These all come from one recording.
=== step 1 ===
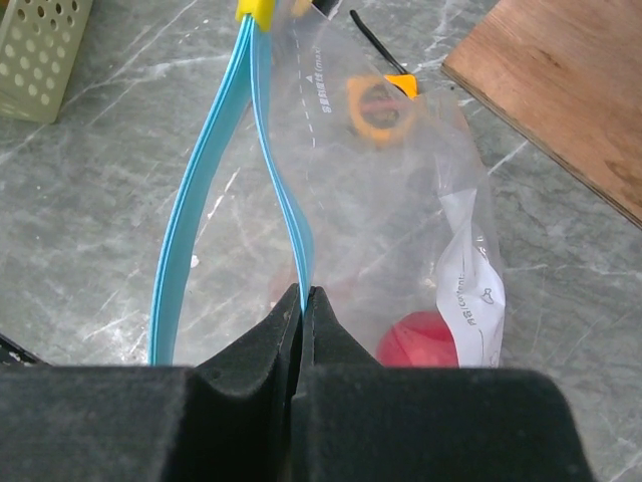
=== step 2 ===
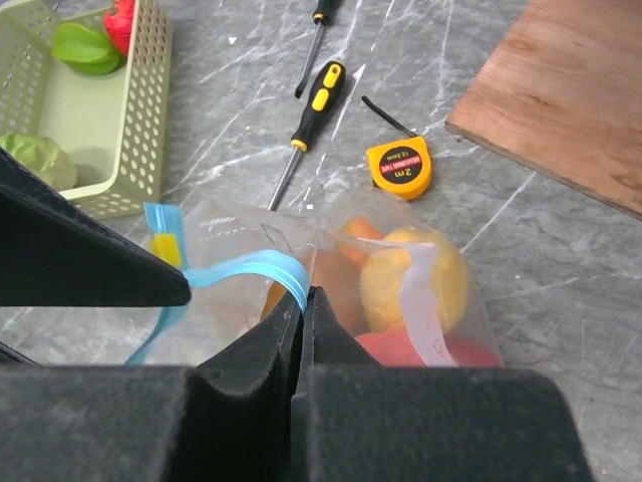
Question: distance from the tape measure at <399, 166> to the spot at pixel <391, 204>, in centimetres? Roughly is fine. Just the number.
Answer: 4

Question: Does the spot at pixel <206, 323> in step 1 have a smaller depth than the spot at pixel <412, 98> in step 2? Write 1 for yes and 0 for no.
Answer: 1

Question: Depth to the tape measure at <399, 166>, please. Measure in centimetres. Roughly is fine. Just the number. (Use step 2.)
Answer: 41

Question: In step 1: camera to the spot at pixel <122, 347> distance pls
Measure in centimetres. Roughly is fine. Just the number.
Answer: 35

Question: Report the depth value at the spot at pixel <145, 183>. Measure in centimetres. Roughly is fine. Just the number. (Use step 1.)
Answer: 37

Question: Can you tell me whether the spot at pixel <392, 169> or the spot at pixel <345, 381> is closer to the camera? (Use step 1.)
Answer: spot at pixel <345, 381>

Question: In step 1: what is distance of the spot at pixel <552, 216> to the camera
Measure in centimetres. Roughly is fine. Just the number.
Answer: 34

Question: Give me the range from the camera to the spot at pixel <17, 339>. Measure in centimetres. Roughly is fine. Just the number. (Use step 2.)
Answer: 47

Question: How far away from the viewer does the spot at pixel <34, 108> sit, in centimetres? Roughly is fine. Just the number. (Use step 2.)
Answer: 57

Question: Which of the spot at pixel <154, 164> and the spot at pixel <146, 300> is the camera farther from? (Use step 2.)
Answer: spot at pixel <154, 164>

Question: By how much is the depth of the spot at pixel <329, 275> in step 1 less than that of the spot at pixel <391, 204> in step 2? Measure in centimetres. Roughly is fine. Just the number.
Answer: 6

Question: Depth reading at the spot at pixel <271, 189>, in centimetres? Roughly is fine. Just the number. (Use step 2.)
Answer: 46

